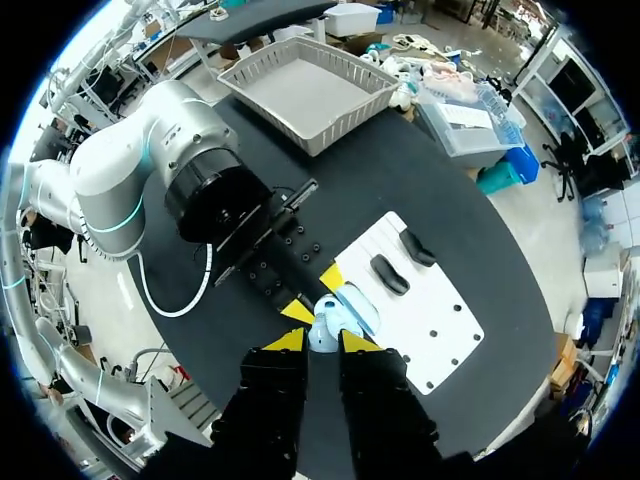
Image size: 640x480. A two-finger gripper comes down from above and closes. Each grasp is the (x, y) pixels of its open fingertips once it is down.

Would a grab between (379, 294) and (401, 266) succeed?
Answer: Yes

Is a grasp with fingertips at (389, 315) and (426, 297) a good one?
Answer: No

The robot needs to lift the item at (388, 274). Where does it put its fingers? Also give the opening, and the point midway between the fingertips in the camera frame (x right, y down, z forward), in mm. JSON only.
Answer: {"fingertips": [[374, 286], [397, 264]], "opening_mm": 48, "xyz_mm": [93, 37, 307]}

